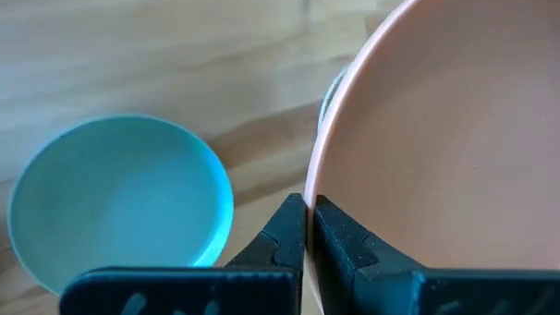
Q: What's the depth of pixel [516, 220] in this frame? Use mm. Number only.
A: 147
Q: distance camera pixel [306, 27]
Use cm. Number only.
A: 33.1
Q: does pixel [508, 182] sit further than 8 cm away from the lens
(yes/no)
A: yes
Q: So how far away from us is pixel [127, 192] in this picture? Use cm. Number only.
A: 28.9
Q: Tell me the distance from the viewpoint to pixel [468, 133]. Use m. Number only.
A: 0.132
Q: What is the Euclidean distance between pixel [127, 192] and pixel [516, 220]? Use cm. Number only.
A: 30.2
